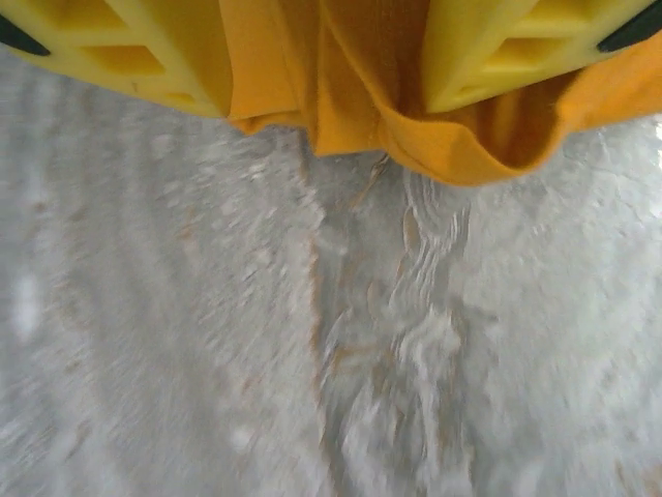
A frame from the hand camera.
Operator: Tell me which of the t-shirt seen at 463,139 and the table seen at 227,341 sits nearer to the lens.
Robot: t-shirt
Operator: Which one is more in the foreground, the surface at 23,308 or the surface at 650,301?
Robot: surface at 650,301
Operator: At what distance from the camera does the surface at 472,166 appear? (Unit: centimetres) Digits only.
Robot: 9.2
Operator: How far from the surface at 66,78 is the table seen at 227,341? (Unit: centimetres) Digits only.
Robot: 12.0
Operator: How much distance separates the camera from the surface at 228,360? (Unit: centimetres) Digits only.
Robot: 16.7
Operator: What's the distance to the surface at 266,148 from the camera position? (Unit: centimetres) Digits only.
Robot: 14.4
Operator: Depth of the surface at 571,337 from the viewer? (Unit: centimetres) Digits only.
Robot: 13.8
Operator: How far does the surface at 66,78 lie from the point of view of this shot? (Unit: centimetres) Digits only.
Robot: 15.4
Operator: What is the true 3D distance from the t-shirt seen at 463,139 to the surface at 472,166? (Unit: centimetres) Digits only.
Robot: 0.7
